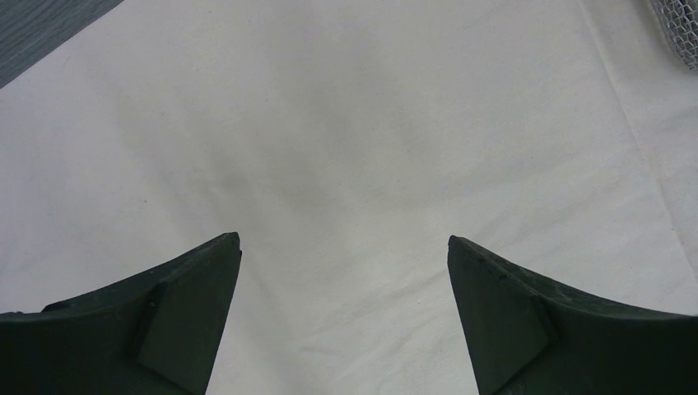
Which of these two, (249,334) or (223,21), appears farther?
(249,334)

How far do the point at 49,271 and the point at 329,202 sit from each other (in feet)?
0.863

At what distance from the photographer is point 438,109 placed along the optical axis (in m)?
0.254

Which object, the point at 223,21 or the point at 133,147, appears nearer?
the point at 223,21

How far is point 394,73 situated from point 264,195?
0.134 metres

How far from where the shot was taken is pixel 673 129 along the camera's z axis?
9.43 inches

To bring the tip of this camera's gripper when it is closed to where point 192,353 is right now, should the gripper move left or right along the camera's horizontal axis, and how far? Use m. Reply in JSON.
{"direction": "left", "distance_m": 0.044}

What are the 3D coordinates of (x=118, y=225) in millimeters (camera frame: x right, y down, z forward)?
(-195, 22, 299)

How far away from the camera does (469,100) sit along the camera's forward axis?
25.1 cm

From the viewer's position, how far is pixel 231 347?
1.010ft

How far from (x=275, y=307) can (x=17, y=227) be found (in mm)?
240

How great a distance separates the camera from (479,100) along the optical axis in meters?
0.250

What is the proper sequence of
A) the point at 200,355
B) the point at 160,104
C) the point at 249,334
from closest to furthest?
the point at 200,355 → the point at 160,104 → the point at 249,334

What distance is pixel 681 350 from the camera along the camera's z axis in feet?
0.158

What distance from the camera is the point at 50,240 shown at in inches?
12.14

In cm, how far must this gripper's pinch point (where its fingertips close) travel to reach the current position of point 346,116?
13.8

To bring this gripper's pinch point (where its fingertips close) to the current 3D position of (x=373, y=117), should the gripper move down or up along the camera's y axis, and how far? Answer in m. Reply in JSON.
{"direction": "up", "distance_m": 0.078}

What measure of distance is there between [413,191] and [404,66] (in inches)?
3.55

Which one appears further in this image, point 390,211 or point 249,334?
point 249,334

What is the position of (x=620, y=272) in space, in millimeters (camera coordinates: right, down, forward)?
(201, 54, 260)

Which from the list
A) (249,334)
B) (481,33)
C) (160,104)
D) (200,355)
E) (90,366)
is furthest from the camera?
(249,334)

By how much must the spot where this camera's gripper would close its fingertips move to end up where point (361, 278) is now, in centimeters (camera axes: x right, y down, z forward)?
(1.3, 4.5, 13.4)

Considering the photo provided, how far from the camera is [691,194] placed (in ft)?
0.805

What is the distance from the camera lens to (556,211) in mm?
258

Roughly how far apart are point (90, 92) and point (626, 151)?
1.326 ft

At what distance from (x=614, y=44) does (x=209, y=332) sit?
0.292 metres

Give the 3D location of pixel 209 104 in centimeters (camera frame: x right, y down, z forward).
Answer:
(-10.7, -7.4, 27.2)
